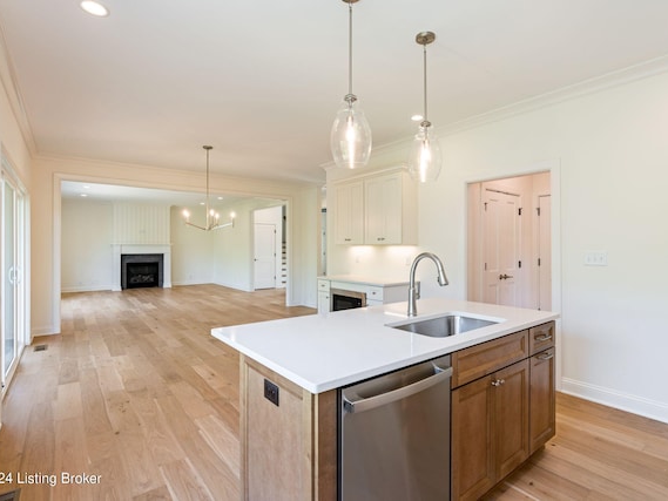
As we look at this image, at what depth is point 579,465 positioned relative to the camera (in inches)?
82.7

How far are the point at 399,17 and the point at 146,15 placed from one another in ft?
4.99

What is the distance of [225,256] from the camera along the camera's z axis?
11689 millimetres

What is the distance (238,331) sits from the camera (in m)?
1.81

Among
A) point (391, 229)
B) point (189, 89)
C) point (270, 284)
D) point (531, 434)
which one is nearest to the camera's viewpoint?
point (531, 434)

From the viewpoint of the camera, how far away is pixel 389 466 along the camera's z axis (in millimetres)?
1335

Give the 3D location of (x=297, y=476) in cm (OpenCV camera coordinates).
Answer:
(-13, 80, 127)

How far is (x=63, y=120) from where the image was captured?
13.0 ft

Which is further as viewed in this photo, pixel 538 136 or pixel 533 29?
pixel 538 136

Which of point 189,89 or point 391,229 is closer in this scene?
point 189,89

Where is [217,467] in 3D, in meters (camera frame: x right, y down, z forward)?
(-0.69, 1.30, 2.16)

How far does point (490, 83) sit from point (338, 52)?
4.50 ft

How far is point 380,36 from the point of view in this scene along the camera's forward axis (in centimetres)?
234

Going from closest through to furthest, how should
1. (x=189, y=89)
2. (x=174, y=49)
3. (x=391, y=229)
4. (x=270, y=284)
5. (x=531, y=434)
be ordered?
(x=531, y=434) → (x=174, y=49) → (x=189, y=89) → (x=391, y=229) → (x=270, y=284)

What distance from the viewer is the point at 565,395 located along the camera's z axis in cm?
309

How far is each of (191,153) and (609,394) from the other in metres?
5.61

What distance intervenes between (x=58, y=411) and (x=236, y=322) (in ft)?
10.8

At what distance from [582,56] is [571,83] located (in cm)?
45

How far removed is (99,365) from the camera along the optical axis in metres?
4.01

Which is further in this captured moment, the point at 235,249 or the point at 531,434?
the point at 235,249

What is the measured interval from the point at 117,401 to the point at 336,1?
3.42 metres

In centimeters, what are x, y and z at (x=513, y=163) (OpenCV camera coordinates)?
(180, -87, 352)

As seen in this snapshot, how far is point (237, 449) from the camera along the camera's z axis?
2.34 meters
